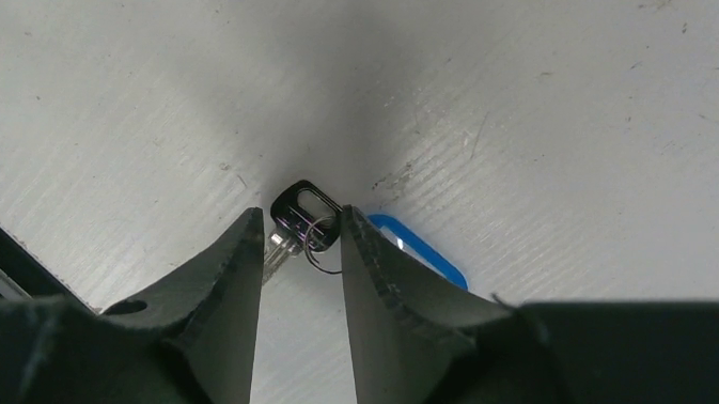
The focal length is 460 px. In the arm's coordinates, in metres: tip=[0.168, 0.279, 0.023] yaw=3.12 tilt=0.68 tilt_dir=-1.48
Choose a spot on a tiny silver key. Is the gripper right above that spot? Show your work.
Tiny silver key: at (300, 204)
Spot straight below the gripper: (304, 206)
Gap right in the image ≈ -0.001 m
Gap up in the image ≈ 0.001 m
Image right, in the arm's axes = (cos(yaw), sin(yaw)) = (cos(3.12), sin(3.12)) = (-1.000, 0.022)
Image up, in the arm's axes = (-sin(yaw), cos(yaw)) = (-0.022, -1.000)
Move = gap right × image right + gap up × image up = -0.001 × (-1.000, 0.022) + 0.001 × (-0.022, -1.000) = (0.001, -0.001) m
New position = tip + move = (0.168, 0.279) + (0.001, -0.001) = (0.169, 0.278) m
Length of the move = √(0.001² + (-0.001)²) = 0.001 m
Lined up (within 0.02 m)? 0.001 < 0.02, so yes
